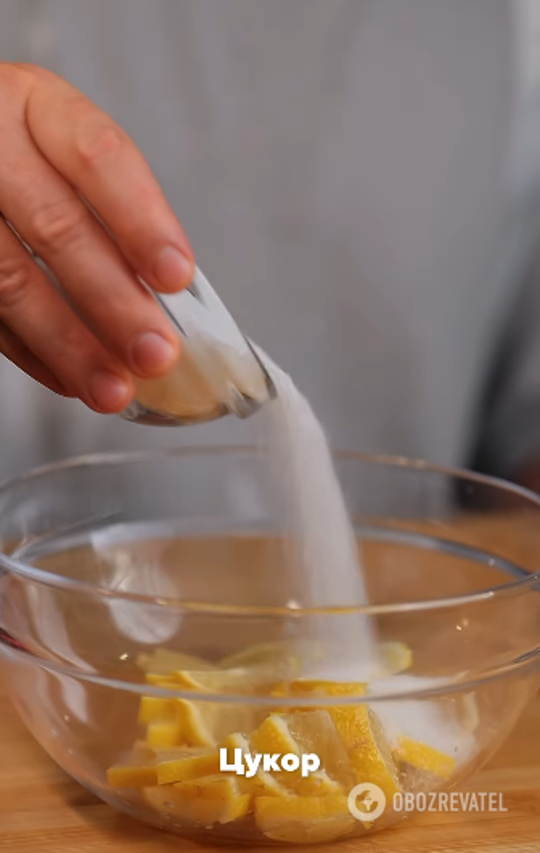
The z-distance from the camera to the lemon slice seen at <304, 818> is 431mm.
